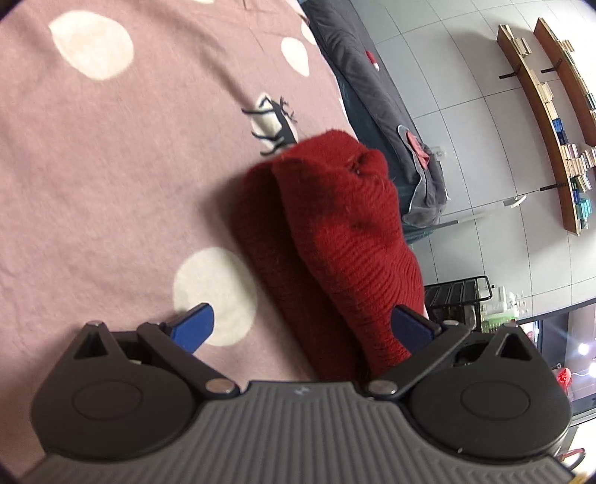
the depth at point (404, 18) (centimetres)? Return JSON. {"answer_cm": 118.6}
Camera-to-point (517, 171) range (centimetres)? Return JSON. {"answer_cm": 109.4}
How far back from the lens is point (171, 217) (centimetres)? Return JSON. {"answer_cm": 15.1}
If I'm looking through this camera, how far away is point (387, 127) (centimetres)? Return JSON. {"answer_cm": 78.4}
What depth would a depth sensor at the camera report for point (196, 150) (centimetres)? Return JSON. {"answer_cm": 17.4}
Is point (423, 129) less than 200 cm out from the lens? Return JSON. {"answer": true}
